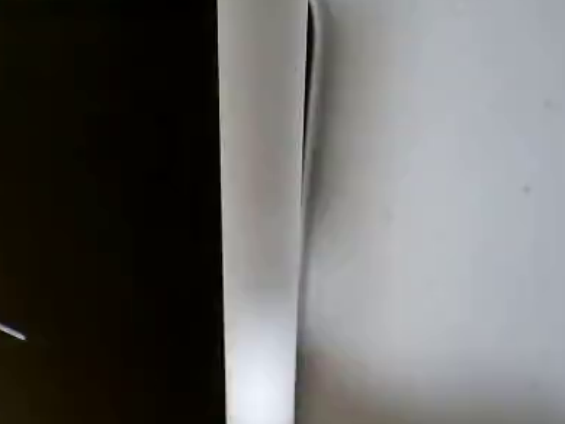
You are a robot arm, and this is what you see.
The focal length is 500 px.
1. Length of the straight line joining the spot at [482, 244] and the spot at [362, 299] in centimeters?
3.1 centimetres.
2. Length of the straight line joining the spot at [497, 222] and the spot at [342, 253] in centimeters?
3.5 centimetres.
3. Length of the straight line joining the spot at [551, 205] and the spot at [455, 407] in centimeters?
5.4 centimetres.
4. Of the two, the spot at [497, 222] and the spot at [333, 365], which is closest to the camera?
The spot at [497, 222].
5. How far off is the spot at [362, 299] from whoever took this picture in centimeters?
14.1 centimetres.
